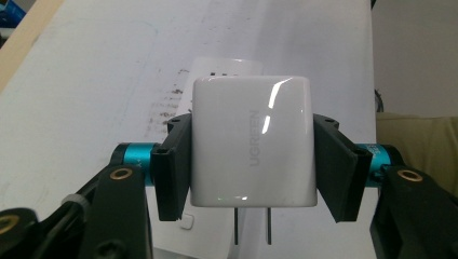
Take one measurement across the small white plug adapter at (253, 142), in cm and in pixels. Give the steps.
Real span ≈ 5.0 cm
Opposite edges: (253, 77), (253, 206)
Apparent span = 206 − 77 = 129 px
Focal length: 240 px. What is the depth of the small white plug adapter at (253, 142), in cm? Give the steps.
Depth = focal length × real span / apparent span = 240 × 5.0 / 129 = 9.3 cm
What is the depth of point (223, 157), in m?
0.091
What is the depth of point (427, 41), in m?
1.120
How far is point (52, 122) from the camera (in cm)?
30.6
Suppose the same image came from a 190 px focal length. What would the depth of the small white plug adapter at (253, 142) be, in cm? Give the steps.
Depth = focal length × real span / apparent span = 190 × 5.0 / 129 = 7.4 cm
